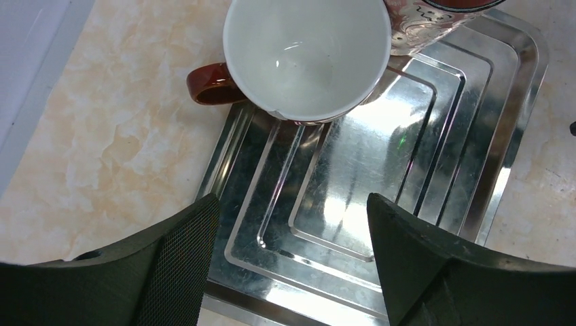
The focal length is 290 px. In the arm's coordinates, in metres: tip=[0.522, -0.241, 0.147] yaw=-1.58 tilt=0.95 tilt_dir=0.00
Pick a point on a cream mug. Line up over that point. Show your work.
Cream mug: at (306, 47)
Going straight down, the gripper lands at: (294, 194)
Error right in the picture ≈ 0.011 m
Error up in the picture ≈ 0.135 m
Picture right, in the arm's axes = (cos(yaw), sin(yaw)) = (cos(-1.58), sin(-1.58)) = (-0.009, -1.000)
Picture up, in the arm's axes = (-sin(yaw), cos(yaw)) = (1.000, -0.009)
Move = error right · picture right + error up · picture up = 0.011 · (-0.009, -1.000) + 0.135 · (1.000, -0.009) = (0.135, -0.012) m
Goal = tip + move = (0.522, -0.241) + (0.135, -0.012) = (0.657, -0.253) m
Distance to move = √(0.135² + (-0.012)²) = 0.136 m
Lined up to begin with (within 0.02 m)? 0.136 ≥ 0.02, so no
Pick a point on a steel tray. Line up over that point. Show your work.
Steel tray: at (420, 147)
Going straight down, the gripper lands at: (294, 194)
Error right in the picture ≈ 0.119 m
Error up in the picture ≈ 0.044 m
Picture right, in the arm's axes = (cos(yaw), sin(yaw)) = (cos(-1.58), sin(-1.58)) = (-0.009, -1.000)
Picture up, in the arm's axes = (-sin(yaw), cos(yaw)) = (1.000, -0.009)
Move = error right · picture right + error up · picture up = 0.119 · (-0.009, -1.000) + 0.044 · (1.000, -0.009) = (0.043, -0.119) m
Goal = tip + move = (0.522, -0.241) + (0.043, -0.119) = (0.565, -0.360) m
Distance to move = √(0.043² + (-0.119)²) = 0.127 m
Lined up to begin with (within 0.02 m)? 0.127 ≥ 0.02, so no
